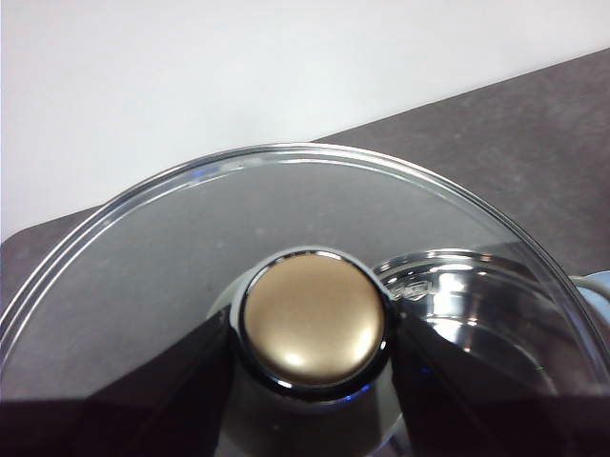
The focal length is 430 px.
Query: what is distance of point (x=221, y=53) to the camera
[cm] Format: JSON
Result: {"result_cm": 69.8}
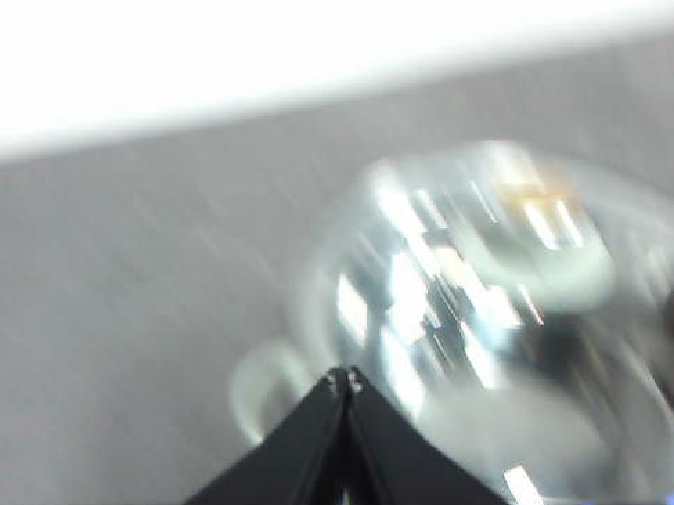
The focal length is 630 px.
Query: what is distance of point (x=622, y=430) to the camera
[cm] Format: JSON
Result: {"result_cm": 37.5}
